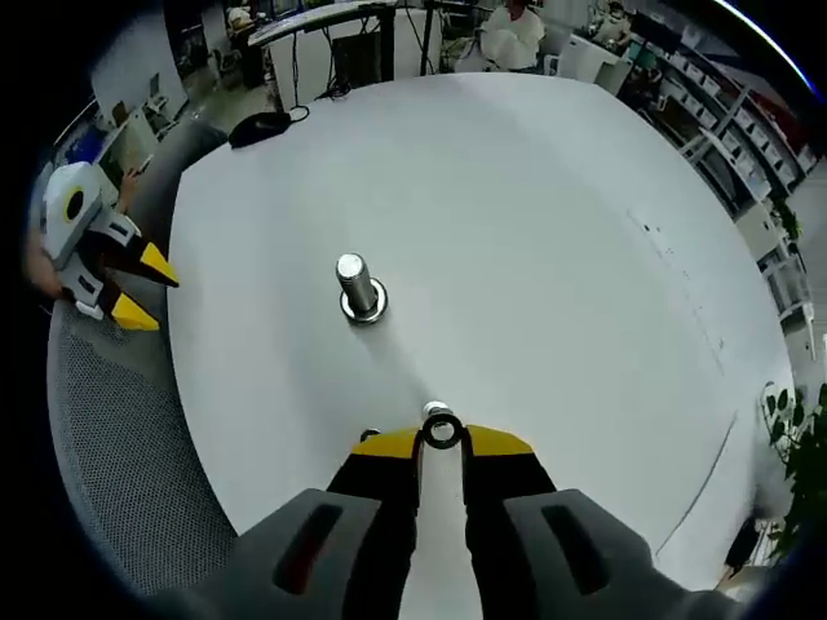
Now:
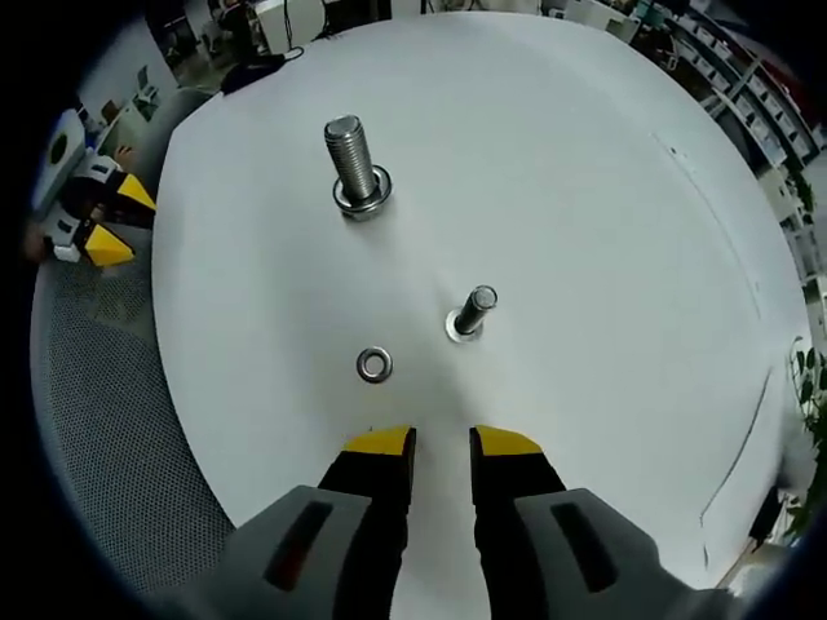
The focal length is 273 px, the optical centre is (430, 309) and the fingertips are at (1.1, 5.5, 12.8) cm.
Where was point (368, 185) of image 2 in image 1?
[370, 301]
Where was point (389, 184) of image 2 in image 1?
[386, 298]
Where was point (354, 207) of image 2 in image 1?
[357, 317]
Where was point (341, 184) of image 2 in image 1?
[347, 298]
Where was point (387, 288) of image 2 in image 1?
[383, 389]
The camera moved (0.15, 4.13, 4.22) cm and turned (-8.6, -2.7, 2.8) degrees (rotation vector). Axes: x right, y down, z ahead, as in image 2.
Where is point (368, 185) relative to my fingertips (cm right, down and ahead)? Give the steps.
Same point in image 1: (370, 301)
Lens distortion: too large to triangulate
Estimated depth ≈ 14.1 cm
Right of the camera ≈ -3.5 cm
Down from the camera ≈ -7.1 cm
From the fingertips = (right, down, depth) - fingertips = (-3.5, -7.1, 14.1) - (1.1, 5.5, 12.8) = (-4.6, -12.6, 1.3) cm
Is that point where the fingertips would close? no
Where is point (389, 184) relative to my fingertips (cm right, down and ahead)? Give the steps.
Same point in image 1: (386, 298)
Lens distortion: too large to triangulate
Estimated depth ≈ 15.1 cm
Right of the camera ≈ -2.4 cm
Down from the camera ≈ -7.6 cm
From the fingertips = (right, down, depth) - fingertips = (-2.4, -7.6, 15.1) - (1.1, 5.5, 12.8) = (-3.5, -13.1, 2.3) cm
Is that point where the fingertips would close? no
